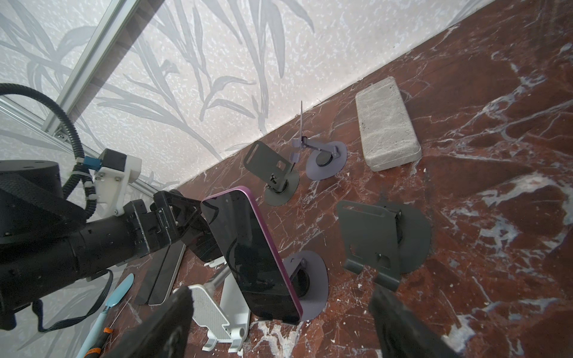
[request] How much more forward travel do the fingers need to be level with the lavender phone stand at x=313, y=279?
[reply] 0.122 metres
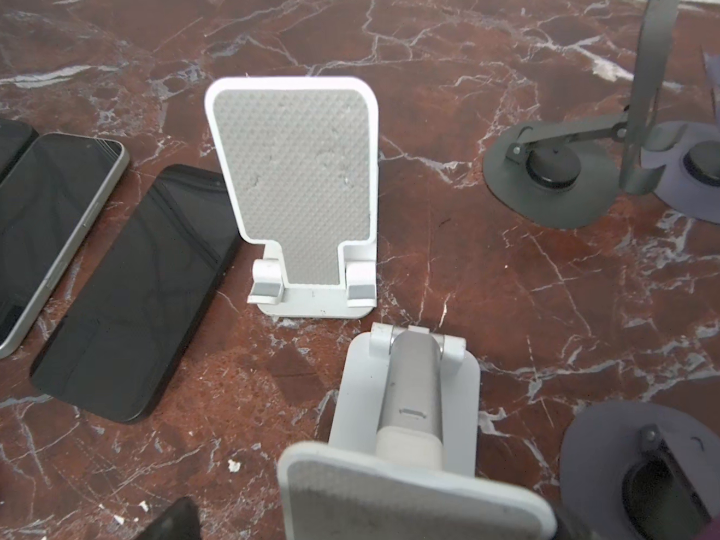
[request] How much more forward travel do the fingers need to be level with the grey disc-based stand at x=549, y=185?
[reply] 0.179 metres
